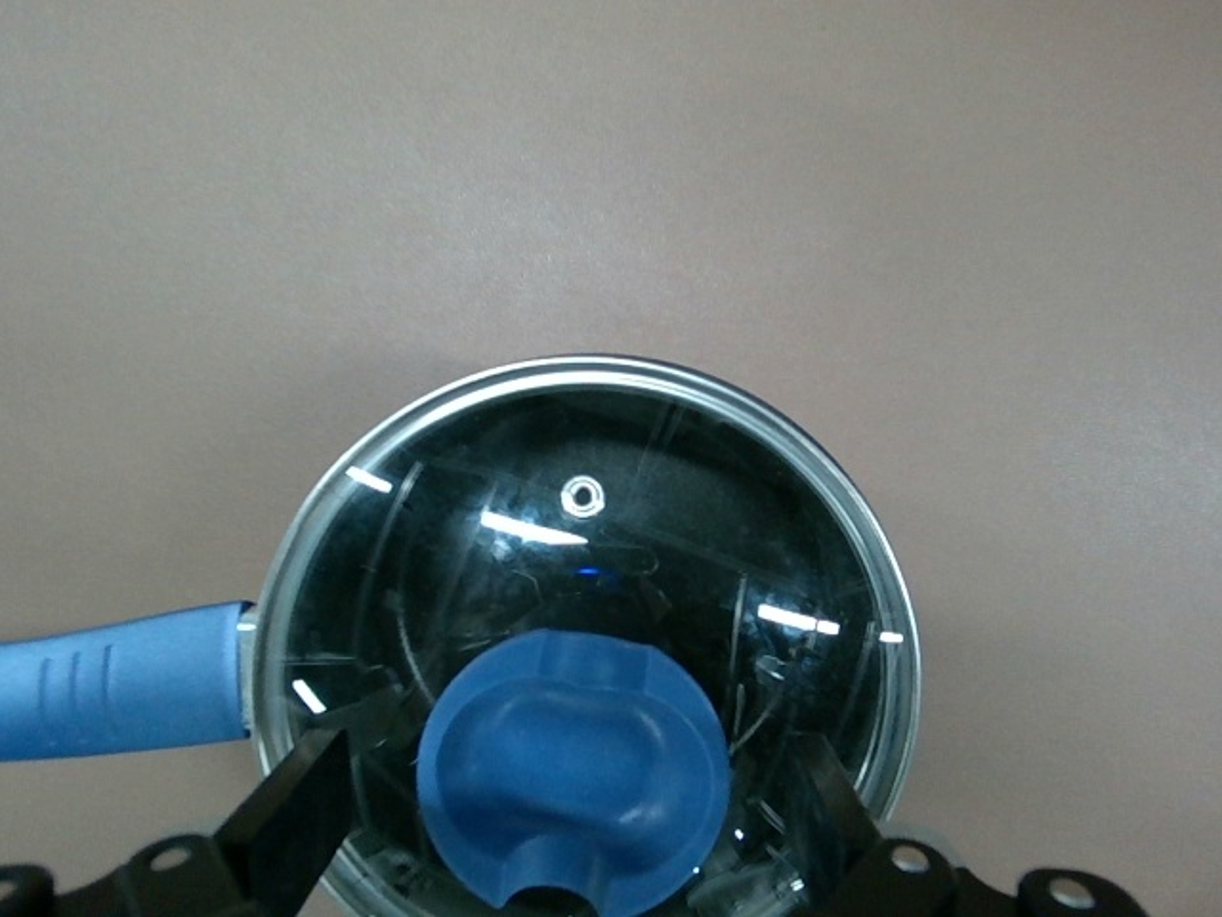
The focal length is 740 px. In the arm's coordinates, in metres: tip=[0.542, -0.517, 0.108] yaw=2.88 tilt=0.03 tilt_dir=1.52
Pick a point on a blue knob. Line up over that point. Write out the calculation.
Blue knob: at (573, 770)
Where the gripper would land: (570, 746)
Gap right in the picture ≈ 0.002 m
Gap up in the picture ≈ 0.007 m (as if seen from straight overhead; perspective puts the point's pixel below the landing spot)
Picture right, in the arm's axes = (cos(yaw), sin(yaw)) = (cos(2.88), sin(2.88)) = (-0.966, 0.259)
Picture up, in the arm's axes = (-sin(yaw), cos(yaw)) = (-0.259, -0.966)
Move = gap right × picture right + gap up × picture up = 0.002 × (-0.966, 0.259) + 0.007 × (-0.259, -0.966) = (-0.004, -0.006) m
New position = tip + move = (0.542, -0.517) + (-0.004, -0.006) = (0.538, -0.523) m
Distance to move = √((-0.004)² + (-0.006)²) = 0.007 m
Lined up before the move (within 0.02 m)? 0.007 < 0.02, so yes
